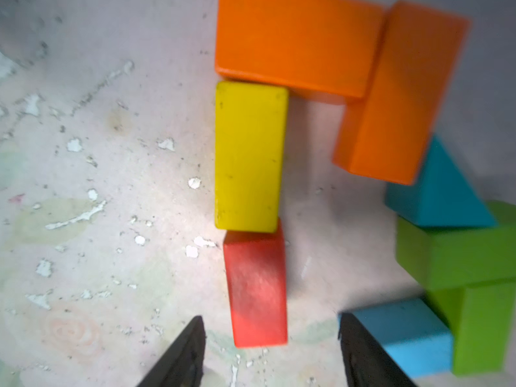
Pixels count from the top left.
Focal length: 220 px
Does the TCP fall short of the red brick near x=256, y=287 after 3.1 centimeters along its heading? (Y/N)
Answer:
N.
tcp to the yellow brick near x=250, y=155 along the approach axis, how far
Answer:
~0.027 meters.
